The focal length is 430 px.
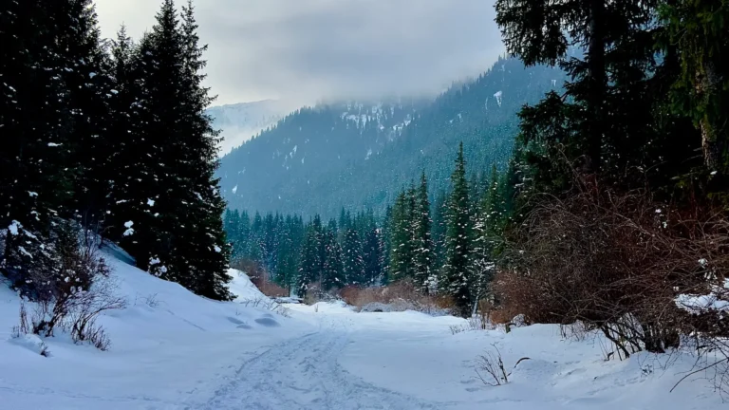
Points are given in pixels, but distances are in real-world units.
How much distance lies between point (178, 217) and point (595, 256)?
1637 cm

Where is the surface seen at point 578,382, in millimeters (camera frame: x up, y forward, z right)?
(-2286, 5566, 2764)

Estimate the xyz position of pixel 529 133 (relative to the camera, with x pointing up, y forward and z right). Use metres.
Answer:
(1.65, 9.90, 3.78)

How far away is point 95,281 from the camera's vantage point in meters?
10.7

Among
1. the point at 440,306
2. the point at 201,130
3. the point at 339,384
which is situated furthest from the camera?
the point at 440,306

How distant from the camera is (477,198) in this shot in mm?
63250

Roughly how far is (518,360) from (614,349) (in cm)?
144

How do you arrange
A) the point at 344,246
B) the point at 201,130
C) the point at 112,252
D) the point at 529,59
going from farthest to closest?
1. the point at 344,246
2. the point at 201,130
3. the point at 112,252
4. the point at 529,59

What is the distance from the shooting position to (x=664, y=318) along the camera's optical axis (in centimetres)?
396

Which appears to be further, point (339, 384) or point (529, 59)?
point (529, 59)

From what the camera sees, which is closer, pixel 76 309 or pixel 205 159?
pixel 76 309

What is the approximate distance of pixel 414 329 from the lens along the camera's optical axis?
59.0 feet

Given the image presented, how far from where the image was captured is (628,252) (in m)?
4.99

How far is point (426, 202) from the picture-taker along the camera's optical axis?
48.3m

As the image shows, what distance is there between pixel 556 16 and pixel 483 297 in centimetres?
2528

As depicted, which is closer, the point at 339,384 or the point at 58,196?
the point at 339,384

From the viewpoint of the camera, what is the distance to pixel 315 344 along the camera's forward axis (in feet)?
38.8

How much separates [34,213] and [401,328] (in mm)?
13644

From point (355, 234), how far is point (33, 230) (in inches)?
2582

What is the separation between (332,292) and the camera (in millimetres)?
63281

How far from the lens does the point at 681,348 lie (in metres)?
4.77

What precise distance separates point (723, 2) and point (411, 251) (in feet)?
145

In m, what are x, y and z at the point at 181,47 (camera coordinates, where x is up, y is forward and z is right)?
(7.53, 20.66, -8.76)
